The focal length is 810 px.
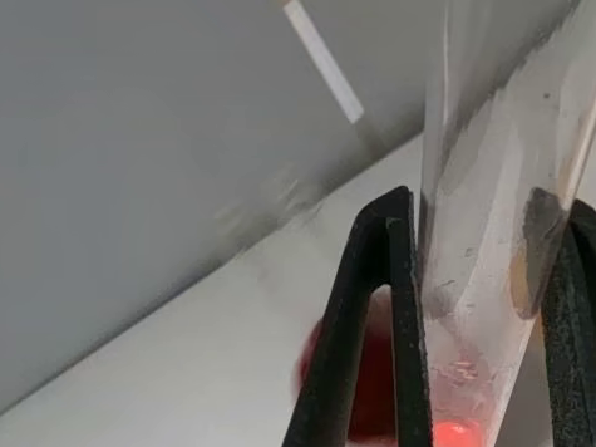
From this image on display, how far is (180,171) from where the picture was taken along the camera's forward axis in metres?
0.52

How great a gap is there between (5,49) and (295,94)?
16.7 cm

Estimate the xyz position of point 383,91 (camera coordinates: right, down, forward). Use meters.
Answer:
(0.058, -0.087, 0.536)

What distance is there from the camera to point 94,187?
0.50m

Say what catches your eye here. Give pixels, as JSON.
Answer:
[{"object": "tube", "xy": [512, 175]}]

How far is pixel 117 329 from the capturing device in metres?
0.59

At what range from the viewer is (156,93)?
472 mm

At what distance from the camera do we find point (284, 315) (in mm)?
536

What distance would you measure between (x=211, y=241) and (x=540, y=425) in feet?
0.84

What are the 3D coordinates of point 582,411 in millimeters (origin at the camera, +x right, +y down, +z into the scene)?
(31, 21, 85)

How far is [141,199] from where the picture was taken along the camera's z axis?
20.47 inches

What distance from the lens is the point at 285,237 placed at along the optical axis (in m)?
0.57

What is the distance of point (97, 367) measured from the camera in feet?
1.93

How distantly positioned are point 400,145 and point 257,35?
14.9 cm

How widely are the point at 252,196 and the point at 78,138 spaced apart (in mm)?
126
